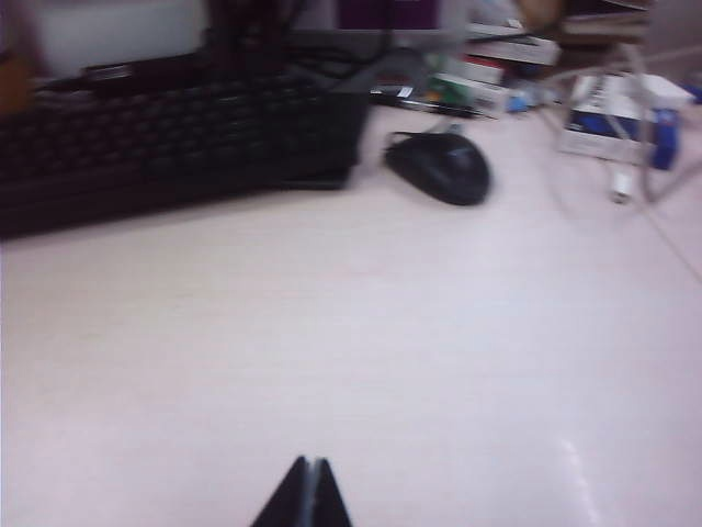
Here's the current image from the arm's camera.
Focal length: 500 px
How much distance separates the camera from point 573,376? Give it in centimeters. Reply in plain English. Looking through the camera, point 573,376 is about 26.4 centimeters away.
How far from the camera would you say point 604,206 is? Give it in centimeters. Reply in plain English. The estimated depth of point 604,206 from the camera is 39.6 centimeters.
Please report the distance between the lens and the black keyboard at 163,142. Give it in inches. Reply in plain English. The distance between the lens and the black keyboard at 163,142 is 15.7 inches.
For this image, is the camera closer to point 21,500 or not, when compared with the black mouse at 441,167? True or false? true
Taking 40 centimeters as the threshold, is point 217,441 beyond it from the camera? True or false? false
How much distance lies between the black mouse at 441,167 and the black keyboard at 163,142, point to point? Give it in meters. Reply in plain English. The actual distance between the black mouse at 441,167 and the black keyboard at 163,142 is close to 0.223 meters.
